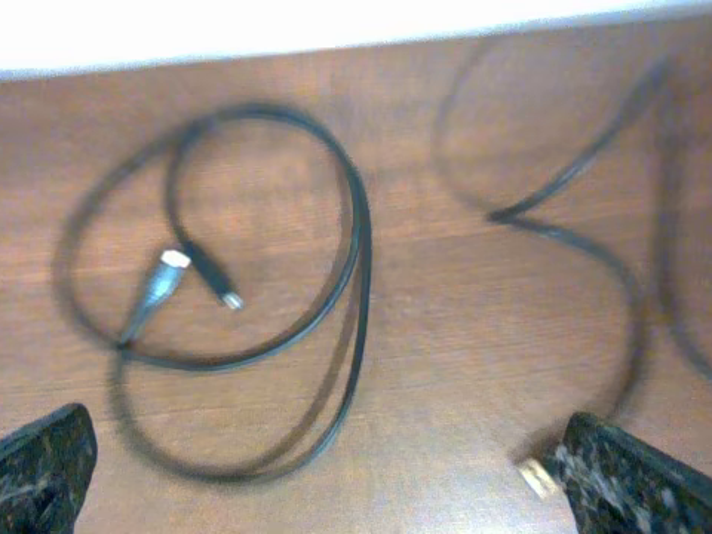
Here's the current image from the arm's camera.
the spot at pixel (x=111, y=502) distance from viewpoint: 270 mm.
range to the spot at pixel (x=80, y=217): 299 mm.
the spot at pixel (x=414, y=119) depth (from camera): 325 mm.
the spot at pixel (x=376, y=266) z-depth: 305 mm.
